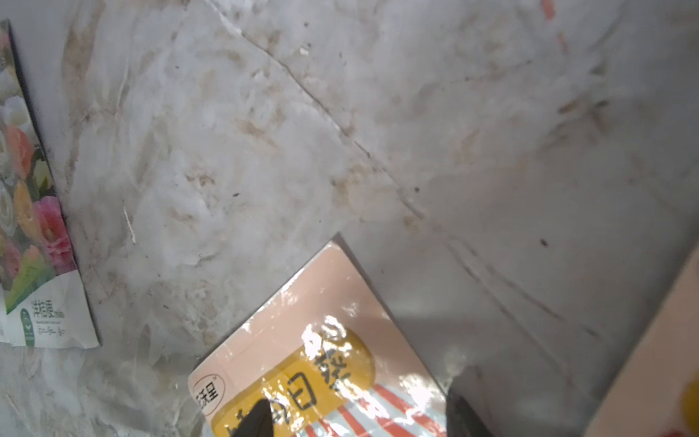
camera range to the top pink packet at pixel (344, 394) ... 4.5 inches.
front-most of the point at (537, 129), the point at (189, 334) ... The point at (537, 129).
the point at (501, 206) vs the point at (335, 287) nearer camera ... The point at (501, 206).
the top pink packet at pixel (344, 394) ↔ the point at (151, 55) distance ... 5.5 inches.
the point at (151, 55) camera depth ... 5.3 inches.
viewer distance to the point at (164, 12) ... 5.0 inches.
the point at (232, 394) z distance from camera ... 5.6 inches.
